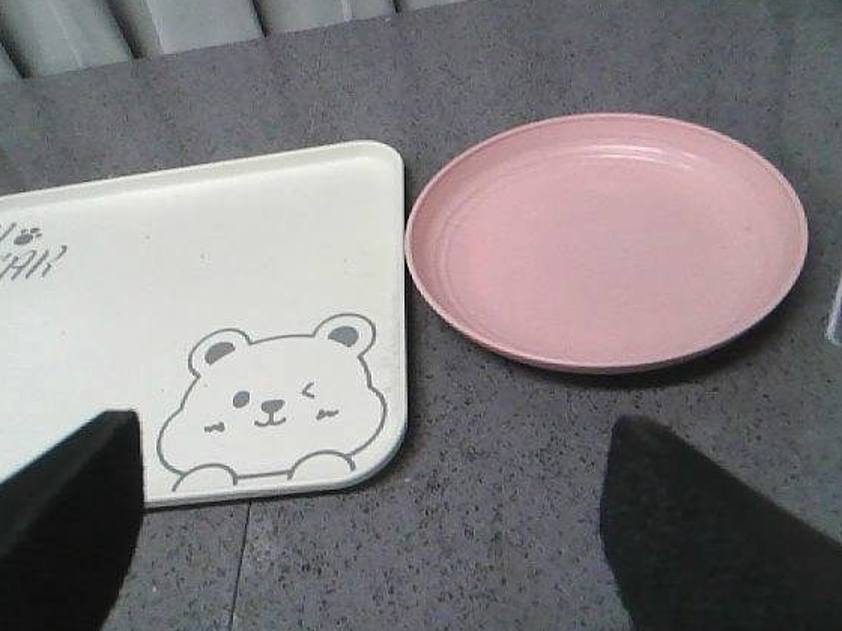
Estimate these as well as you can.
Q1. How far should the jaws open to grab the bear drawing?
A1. 10.9 centimeters

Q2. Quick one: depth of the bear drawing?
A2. 37.8 centimeters

